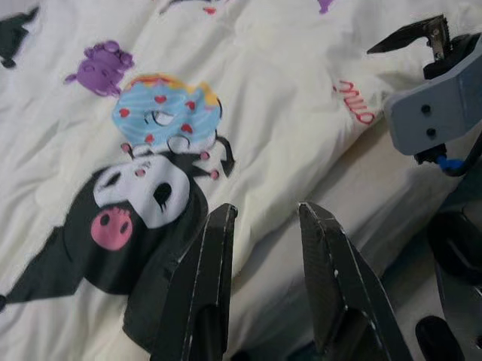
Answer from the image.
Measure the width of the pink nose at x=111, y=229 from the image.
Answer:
Around 37 mm
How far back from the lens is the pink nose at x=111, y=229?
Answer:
Around 281 mm
